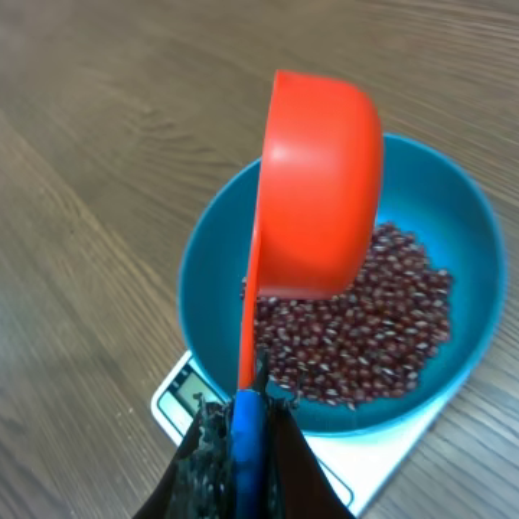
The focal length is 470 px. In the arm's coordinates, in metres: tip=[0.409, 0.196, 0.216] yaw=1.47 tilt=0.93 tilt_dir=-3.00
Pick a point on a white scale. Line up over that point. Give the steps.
White scale: at (359, 459)
Where the gripper would land: (362, 469)
Error right in the picture: about -0.002 m
Error up in the picture: about 0.006 m
Picture right, in the arm's axes = (cos(yaw), sin(yaw)) = (cos(1.47), sin(1.47)) = (0.101, 0.995)
Picture up, in the arm's axes = (-sin(yaw), cos(yaw)) = (-0.995, 0.101)
Move = error right * picture right + error up * picture up = -0.002 * (0.101, 0.995) + 0.006 * (-0.995, 0.101) = (-0.006, -0.001) m
Target = tip + move = (0.409, 0.196) + (-0.006, -0.001) = (0.403, 0.195) m
Distance to move = sqrt((-0.006)^2 + (-0.001)^2) = 0.006 m
Already lined up (within 0.02 m)? 0.006 < 0.02, so yes
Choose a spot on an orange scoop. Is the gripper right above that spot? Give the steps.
Orange scoop: at (317, 193)
Where the gripper would land: (362, 469)
Error right in the picture: about 0.013 m, ignoring height (the point only appears left of the landing spot because of the viewpoint)
Error up in the picture: about 0.061 m
Picture right, in the arm's axes = (cos(yaw), sin(yaw)) = (cos(1.47), sin(1.47)) = (0.101, 0.995)
Picture up, in the arm's axes = (-sin(yaw), cos(yaw)) = (-0.995, 0.101)
Move = error right * picture right + error up * picture up = 0.013 * (0.101, 0.995) + 0.061 * (-0.995, 0.101) = (-0.059, 0.019) m
Target = tip + move = (0.409, 0.196) + (-0.059, 0.019) = (0.350, 0.215) m
Distance to move = sqrt((-0.059)^2 + 0.019^2) = 0.062 m
Lined up (within 0.02 m)? 0.062 >= 0.02, so no
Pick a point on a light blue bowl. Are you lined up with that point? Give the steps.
Light blue bowl: at (433, 201)
Where the gripper would land: (362, 469)
Error right in the picture: about 0.057 m
Error up in the picture: about 0.140 m
Picture right, in the arm's axes = (cos(yaw), sin(yaw)) = (cos(1.47), sin(1.47)) = (0.101, 0.995)
Picture up, in the arm's axes = (-sin(yaw), cos(yaw)) = (-0.995, 0.101)
Move = error right * picture right + error up * picture up = 0.057 * (0.101, 0.995) + 0.140 * (-0.995, 0.101) = (-0.134, 0.071) m
Target = tip + move = (0.409, 0.196) + (-0.134, 0.071) = (0.275, 0.267) m
Distance to move = sqrt((-0.134)^2 + 0.071^2) = 0.152 m
Lined up (within 0.02 m)? 0.152 >= 0.02, so no
